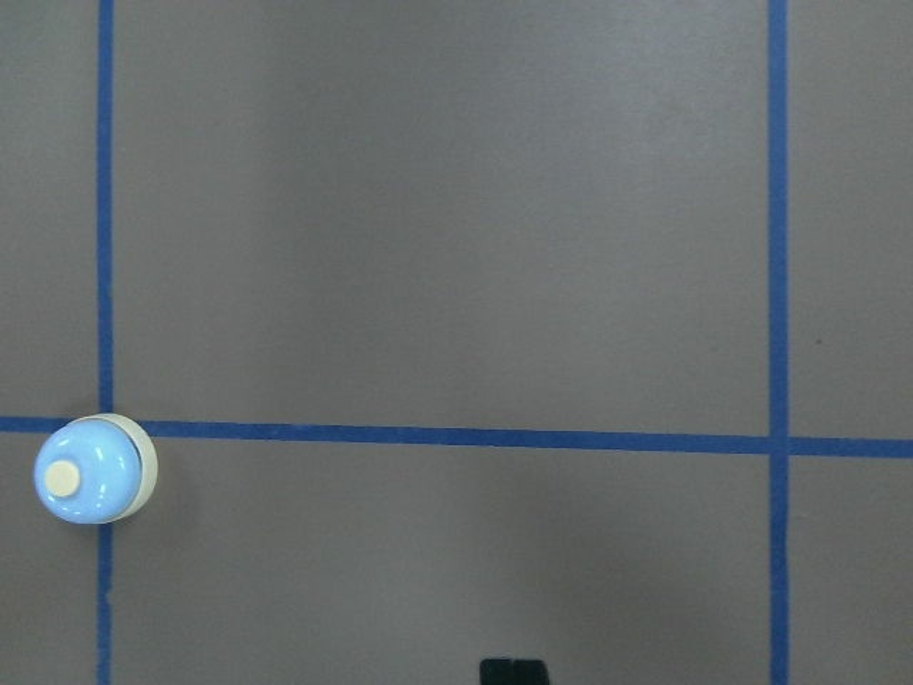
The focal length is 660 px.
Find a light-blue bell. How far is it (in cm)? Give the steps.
Location: (96, 467)
Edges: (94, 415), (94, 523)
Size in the image = 523 - 415 = 108 px
True size ≈ 6.1 cm
Depth = focal length × true size / size in the image = 660 × 6.1 / 108 = 37.3 cm
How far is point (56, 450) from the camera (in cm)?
37.4
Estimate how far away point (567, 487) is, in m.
0.37
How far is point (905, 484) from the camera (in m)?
0.35
